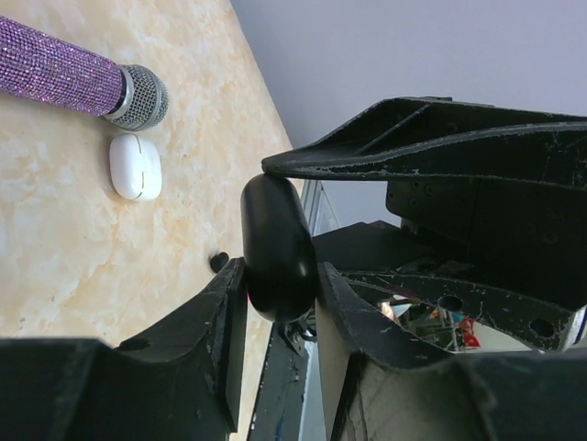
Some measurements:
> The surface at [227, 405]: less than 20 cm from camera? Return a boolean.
true
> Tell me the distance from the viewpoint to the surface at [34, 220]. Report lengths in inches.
9.4
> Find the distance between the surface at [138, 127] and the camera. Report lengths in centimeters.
30.5
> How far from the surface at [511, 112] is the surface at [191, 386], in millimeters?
146
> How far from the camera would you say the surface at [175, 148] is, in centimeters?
39.2
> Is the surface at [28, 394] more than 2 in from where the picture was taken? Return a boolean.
false
